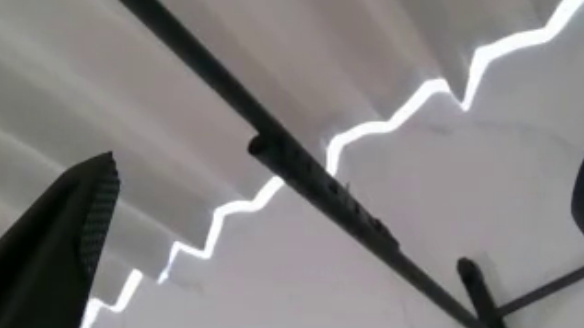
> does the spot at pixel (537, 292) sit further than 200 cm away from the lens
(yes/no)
No.
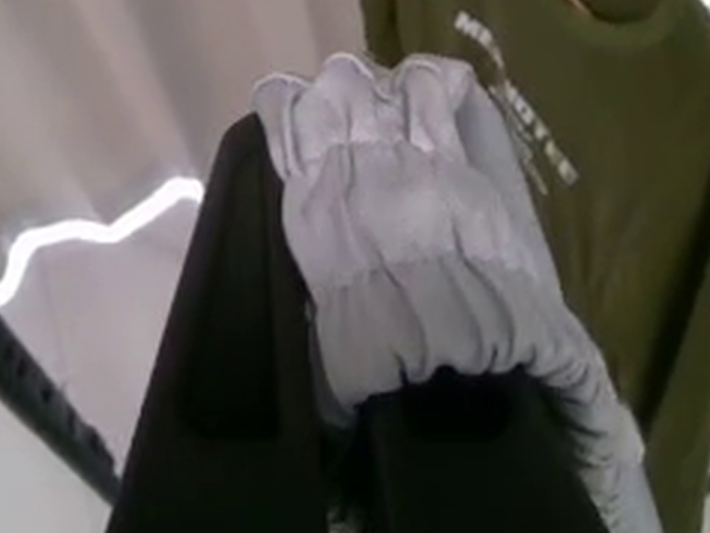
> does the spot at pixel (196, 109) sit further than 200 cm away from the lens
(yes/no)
No.
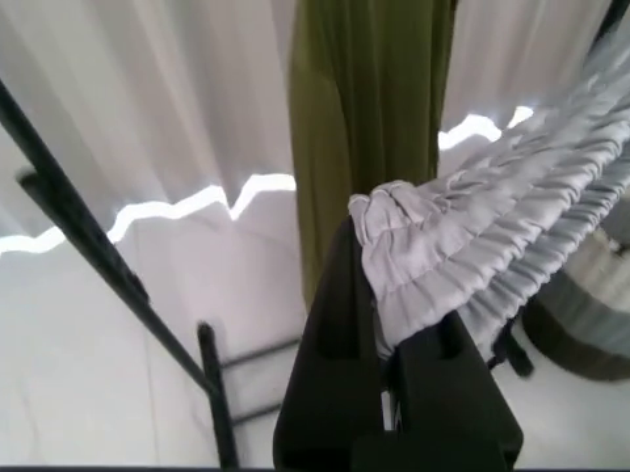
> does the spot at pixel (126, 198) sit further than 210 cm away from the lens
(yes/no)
No.
